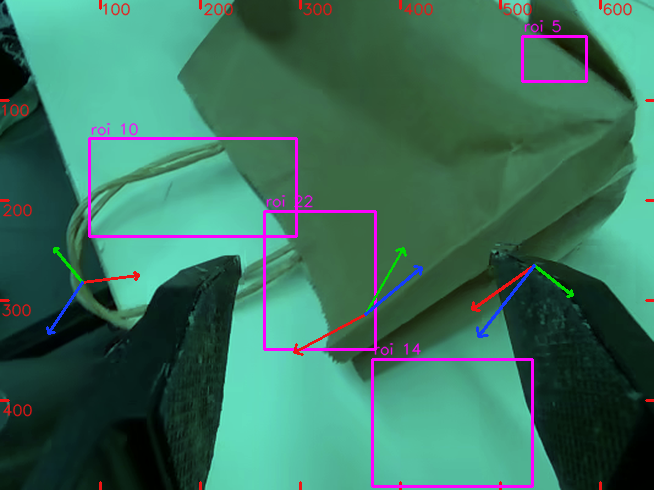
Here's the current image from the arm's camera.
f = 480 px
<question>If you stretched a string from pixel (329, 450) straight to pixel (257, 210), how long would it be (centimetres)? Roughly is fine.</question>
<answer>around 12 centimeters</answer>
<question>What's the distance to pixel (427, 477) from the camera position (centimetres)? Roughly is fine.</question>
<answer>around 17 centimeters</answer>
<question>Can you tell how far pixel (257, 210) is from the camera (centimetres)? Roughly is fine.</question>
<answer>around 24 centimeters</answer>
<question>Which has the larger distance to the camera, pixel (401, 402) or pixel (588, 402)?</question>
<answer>pixel (401, 402)</answer>
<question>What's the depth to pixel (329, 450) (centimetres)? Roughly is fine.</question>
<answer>around 18 centimeters</answer>
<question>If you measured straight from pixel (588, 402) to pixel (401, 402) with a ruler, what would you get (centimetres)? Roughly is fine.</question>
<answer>around 12 centimeters</answer>
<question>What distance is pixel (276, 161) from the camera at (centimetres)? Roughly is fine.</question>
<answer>around 23 centimeters</answer>
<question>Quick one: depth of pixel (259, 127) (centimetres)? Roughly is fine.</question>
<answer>around 24 centimeters</answer>
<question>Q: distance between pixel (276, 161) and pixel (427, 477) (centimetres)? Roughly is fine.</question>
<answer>around 15 centimeters</answer>
